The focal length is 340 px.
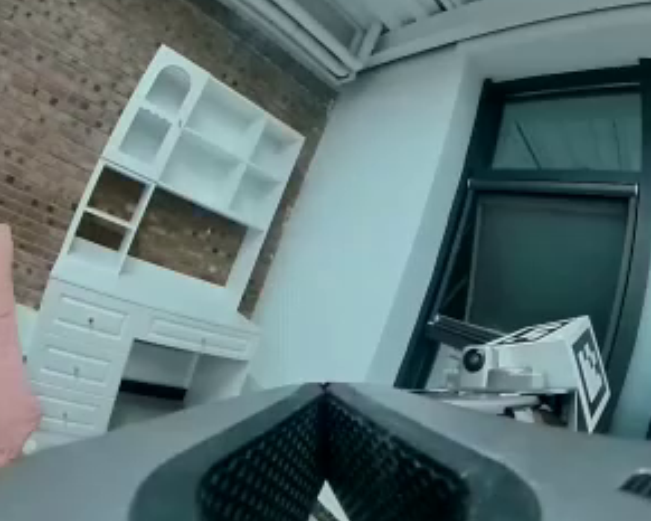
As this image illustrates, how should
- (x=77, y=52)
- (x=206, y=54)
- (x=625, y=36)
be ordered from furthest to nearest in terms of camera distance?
1. (x=206, y=54)
2. (x=77, y=52)
3. (x=625, y=36)

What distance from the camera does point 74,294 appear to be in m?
1.132

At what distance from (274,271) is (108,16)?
1.870 metres

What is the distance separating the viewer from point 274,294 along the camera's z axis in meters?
2.162

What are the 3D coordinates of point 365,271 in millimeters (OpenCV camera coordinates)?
(202, 58, 1689)

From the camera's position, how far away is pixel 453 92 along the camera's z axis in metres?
1.627

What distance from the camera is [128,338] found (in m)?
1.289

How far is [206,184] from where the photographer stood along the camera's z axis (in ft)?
5.905

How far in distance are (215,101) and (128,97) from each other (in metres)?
0.506

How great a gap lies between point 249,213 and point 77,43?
138.9cm

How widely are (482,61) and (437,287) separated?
1.339 metres

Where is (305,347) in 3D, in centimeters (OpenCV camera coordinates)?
(-10.9, 47.4, 181.4)

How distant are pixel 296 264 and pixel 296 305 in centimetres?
26.6

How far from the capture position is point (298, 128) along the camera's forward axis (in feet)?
7.581

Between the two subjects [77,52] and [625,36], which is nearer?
[625,36]

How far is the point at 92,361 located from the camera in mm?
1212

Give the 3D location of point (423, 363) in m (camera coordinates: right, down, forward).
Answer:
(0.512, 0.549, 1.720)

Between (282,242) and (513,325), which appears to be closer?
(513,325)

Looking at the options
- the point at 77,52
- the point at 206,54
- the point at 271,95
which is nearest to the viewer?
the point at 77,52

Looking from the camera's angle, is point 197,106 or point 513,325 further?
point 197,106

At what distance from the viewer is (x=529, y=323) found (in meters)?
1.416

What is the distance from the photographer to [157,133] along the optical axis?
1515 millimetres

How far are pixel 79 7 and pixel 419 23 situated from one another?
207.4 centimetres
